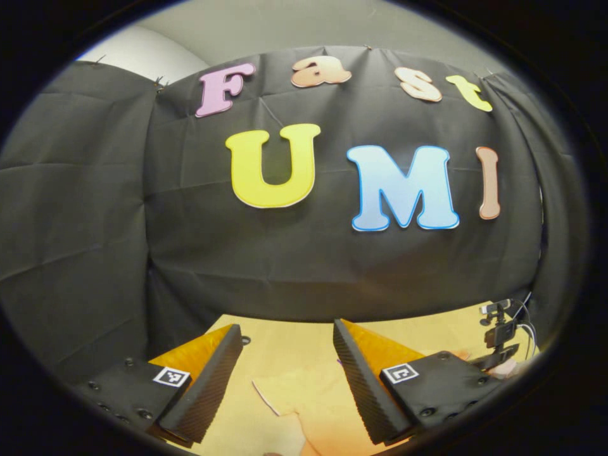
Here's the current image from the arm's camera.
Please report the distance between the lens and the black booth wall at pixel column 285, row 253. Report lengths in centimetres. The camera is 67.7 centimetres from the black booth wall at pixel column 285, row 253.
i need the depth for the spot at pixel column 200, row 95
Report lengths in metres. The spot at pixel column 200, row 95 sits about 0.765 metres away.
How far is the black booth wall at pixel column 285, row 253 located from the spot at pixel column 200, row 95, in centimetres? Best guess: 104.8 centimetres.
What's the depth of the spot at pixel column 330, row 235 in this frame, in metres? I'd estimate 0.661 metres.
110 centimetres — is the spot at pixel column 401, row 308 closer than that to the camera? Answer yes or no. yes
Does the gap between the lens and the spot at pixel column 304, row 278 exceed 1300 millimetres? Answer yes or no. no
